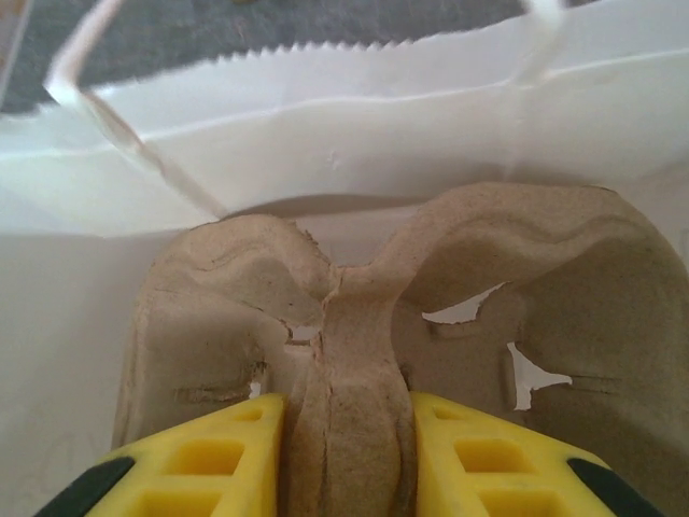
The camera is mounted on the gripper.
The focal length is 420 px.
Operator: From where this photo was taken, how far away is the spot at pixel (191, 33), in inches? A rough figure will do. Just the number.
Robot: 15
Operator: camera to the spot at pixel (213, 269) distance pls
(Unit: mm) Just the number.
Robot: 111
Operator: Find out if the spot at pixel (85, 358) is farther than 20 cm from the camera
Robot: Yes.
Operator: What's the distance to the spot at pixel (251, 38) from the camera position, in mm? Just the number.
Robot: 365
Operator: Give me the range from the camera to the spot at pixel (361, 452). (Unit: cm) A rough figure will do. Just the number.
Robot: 8
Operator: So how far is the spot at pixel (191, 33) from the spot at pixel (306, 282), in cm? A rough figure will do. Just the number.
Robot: 38
